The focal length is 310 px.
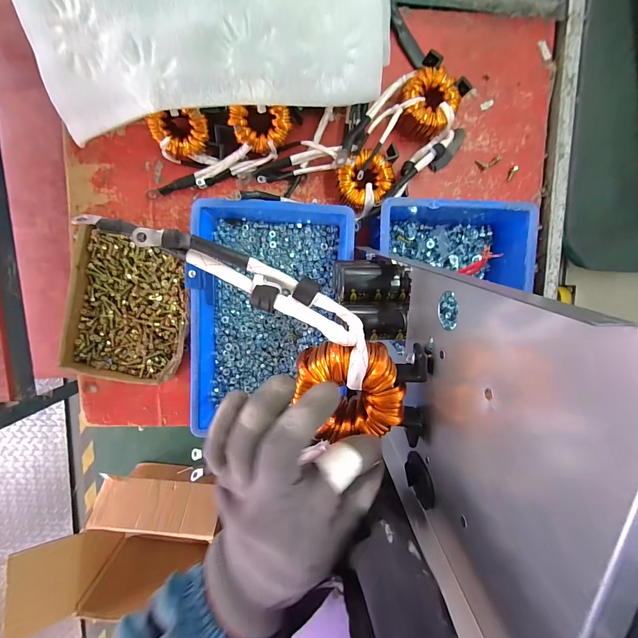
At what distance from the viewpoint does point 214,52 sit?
32.9 centimetres

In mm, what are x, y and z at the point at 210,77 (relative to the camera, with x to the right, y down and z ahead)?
(-118, -262, 341)

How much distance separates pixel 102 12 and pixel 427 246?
45.6cm

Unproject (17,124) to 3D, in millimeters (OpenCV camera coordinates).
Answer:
(-852, -549, 888)

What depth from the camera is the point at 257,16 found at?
1.044ft

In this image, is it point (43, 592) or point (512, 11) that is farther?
point (43, 592)

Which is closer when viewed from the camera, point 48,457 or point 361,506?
point 361,506

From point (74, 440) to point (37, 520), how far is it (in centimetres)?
37.5

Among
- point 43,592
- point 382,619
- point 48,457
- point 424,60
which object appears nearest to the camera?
point 382,619

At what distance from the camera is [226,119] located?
0.396 m

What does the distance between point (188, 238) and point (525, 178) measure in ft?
1.678

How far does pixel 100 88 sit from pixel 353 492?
0.500 m

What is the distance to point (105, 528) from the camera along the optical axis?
0.966 m

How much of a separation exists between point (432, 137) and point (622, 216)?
1.067ft

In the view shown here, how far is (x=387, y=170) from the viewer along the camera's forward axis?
0.430 meters

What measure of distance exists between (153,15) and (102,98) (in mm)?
111

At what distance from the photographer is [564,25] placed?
1.467 feet

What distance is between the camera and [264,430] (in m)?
0.169

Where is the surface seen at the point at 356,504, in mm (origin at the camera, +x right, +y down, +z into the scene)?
(24, 118, 199)

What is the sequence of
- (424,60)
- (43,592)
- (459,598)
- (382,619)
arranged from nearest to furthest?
(382,619) < (459,598) < (424,60) < (43,592)

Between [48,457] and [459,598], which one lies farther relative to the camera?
[48,457]

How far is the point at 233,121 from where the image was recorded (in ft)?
1.292

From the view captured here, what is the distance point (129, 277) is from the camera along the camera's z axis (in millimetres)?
445
